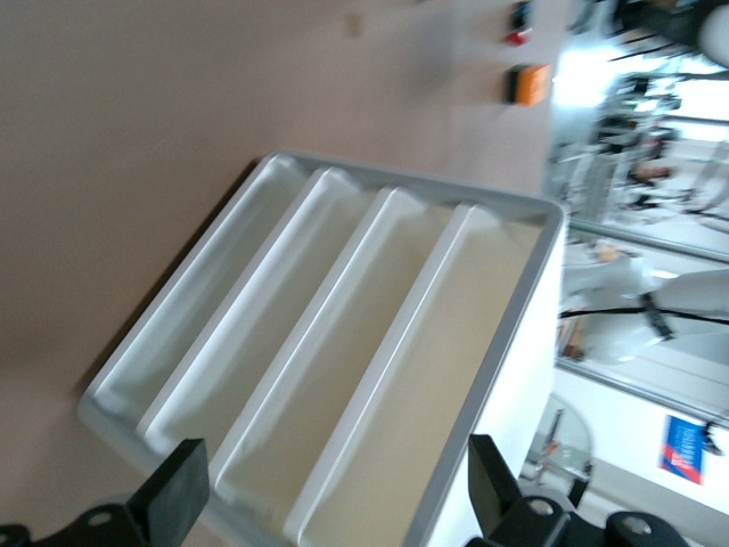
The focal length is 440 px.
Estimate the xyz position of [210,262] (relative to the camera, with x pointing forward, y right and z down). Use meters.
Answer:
(0.391, -0.140, -0.014)

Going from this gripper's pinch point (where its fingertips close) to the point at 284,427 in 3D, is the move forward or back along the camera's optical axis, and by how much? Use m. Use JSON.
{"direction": "forward", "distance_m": 0.137}

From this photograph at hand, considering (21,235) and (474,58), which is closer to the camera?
(21,235)

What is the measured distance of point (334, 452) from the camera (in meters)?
0.26

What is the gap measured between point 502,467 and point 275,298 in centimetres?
26.6

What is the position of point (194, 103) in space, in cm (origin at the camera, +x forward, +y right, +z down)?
(35.6, -14.1, -14.2)

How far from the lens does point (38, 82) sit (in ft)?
0.88

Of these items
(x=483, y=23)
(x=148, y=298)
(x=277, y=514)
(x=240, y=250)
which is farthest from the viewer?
(x=483, y=23)

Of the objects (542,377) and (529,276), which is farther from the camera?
(542,377)

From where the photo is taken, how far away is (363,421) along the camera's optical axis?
271mm

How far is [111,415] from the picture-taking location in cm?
32.9

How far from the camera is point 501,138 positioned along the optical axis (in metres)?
1.02

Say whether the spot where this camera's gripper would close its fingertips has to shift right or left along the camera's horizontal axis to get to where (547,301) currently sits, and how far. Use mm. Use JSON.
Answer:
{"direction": "right", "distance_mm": 143}

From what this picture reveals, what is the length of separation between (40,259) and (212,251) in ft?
0.42

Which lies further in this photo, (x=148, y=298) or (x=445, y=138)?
(x=445, y=138)

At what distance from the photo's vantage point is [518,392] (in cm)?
33.4

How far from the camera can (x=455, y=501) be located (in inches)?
9.64

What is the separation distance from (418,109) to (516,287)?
463mm

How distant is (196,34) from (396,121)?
33.0 cm

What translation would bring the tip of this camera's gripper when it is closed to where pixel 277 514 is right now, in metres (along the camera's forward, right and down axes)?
(0.100, -0.044, 0.080)

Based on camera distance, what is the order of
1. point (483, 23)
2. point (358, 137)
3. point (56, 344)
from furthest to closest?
point (483, 23) → point (358, 137) → point (56, 344)

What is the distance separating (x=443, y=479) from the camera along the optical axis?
0.768 ft

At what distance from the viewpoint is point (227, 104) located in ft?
1.26

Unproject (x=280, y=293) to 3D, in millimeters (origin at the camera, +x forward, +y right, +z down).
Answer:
(364, -72, 12)

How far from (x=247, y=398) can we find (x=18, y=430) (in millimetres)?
165

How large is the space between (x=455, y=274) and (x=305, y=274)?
0.13 m

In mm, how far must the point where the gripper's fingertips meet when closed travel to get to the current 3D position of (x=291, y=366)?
148
